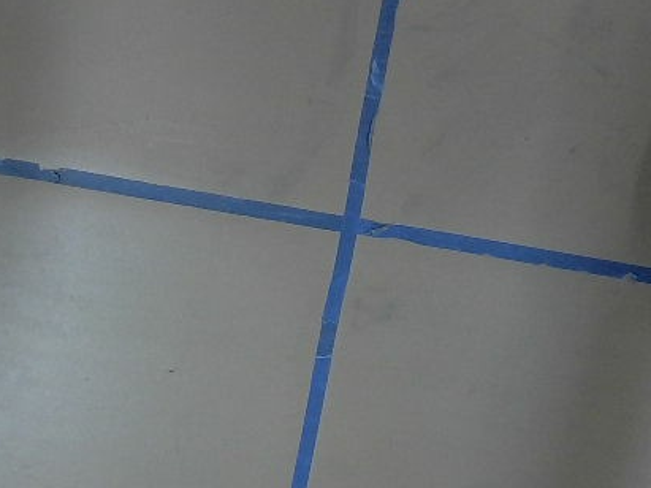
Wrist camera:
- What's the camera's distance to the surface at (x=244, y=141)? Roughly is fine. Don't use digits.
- four hundred thirty-six millimetres
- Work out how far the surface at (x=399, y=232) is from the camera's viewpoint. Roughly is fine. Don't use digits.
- four hundred fifty millimetres
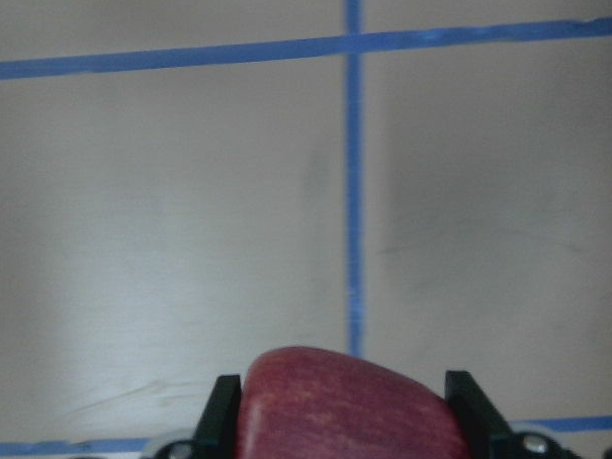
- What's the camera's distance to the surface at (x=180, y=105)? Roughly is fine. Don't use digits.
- two hundred sixty-nine millimetres
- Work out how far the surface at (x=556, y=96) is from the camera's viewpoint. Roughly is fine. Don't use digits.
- two hundred sixty-two millimetres
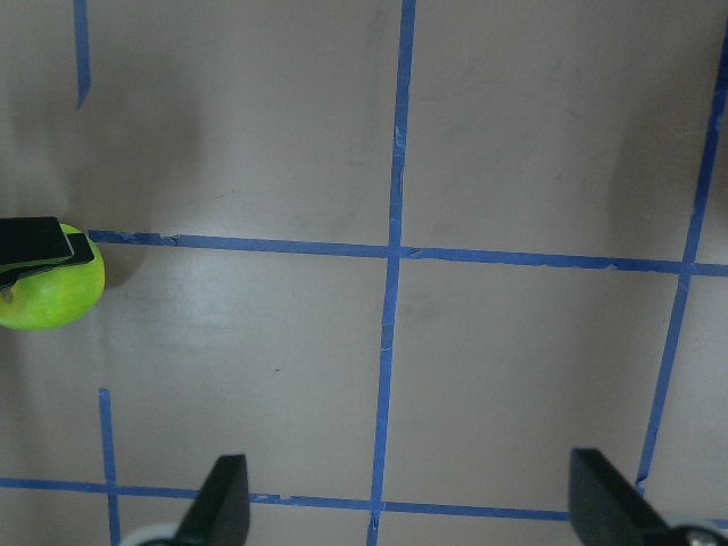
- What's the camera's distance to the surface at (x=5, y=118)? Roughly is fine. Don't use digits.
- four hundred six millimetres
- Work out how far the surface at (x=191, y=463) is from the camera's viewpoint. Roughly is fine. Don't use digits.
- four hundred seventy-eight millimetres
